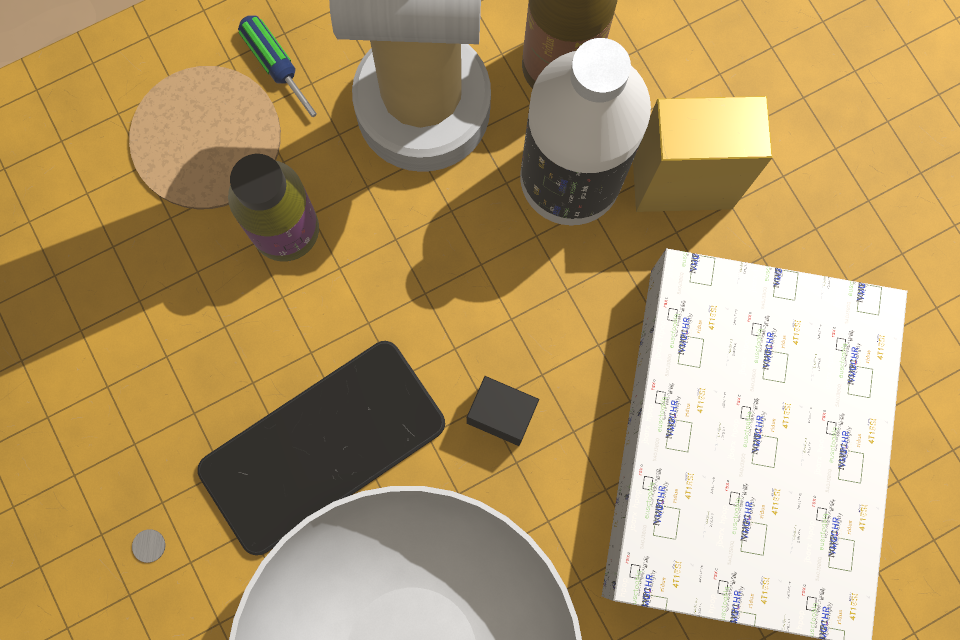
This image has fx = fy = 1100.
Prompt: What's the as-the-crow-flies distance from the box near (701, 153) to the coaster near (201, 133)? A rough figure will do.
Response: 33 cm

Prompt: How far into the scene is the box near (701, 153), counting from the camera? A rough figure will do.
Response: 63 cm

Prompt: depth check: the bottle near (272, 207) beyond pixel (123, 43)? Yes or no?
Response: No

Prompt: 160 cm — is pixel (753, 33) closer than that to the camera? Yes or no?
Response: Yes

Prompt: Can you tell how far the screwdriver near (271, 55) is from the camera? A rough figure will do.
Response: 73 cm

